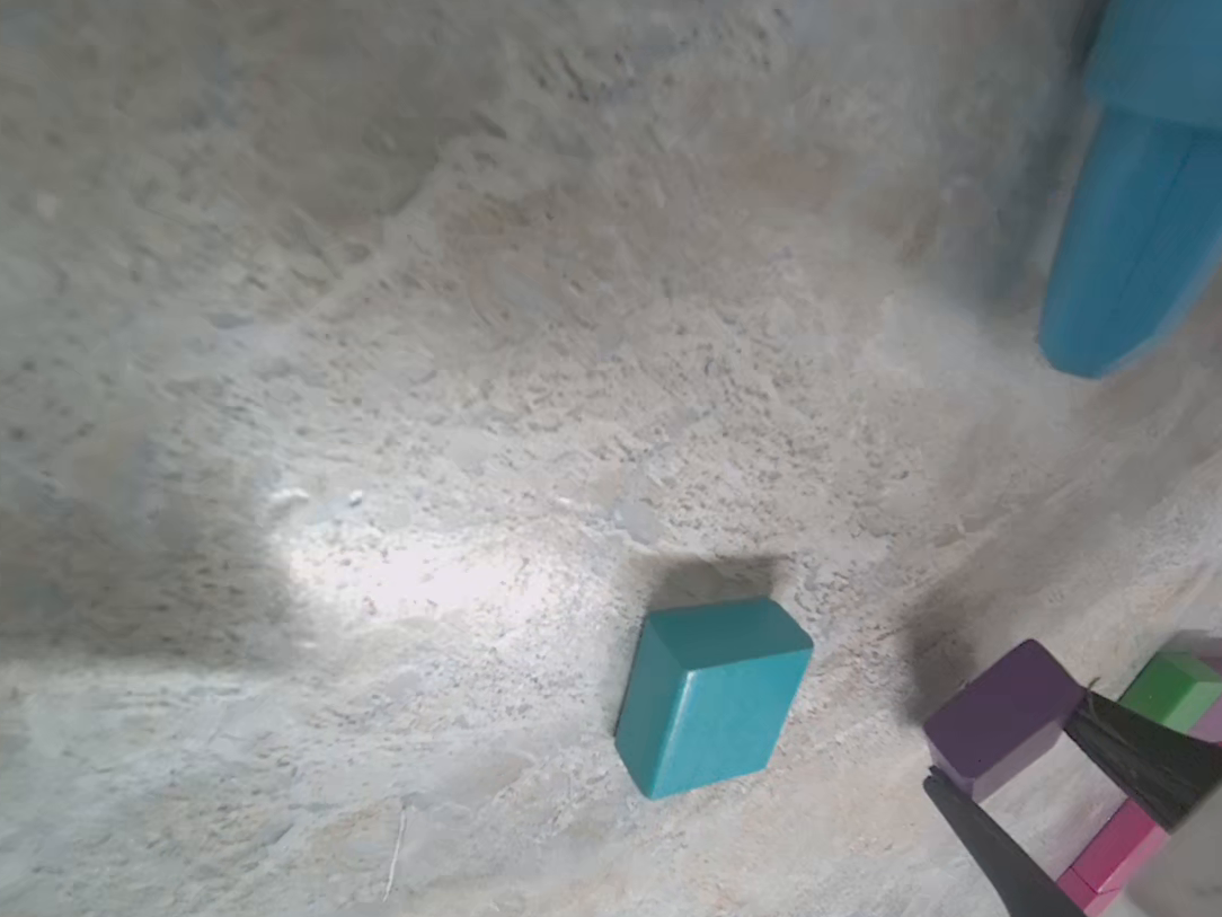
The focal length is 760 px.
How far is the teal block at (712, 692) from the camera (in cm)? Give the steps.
Actual size ≈ 3.4 cm
Edges: (688, 791), (736, 601)
Size in pixels = sqrt((736 - 688)^2 + (791 - 601)^2) = 196 px
Depth = focal length * actual size / size in pixels = 760 * 3.4 / 196 = 13.2 cm
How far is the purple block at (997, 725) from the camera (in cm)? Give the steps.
Actual size ≈ 3.8 cm
Edges: (942, 772), (1064, 669)
Size in pixels = sqrt((1064 - 942)^2 + (772 - 669)^2) = 160 px
Depth = focal length * actual size / size in pixels = 760 * 3.8 / 160 = 18.1 cm
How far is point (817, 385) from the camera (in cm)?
12.4
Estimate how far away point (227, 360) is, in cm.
8.3
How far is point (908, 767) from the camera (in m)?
0.218
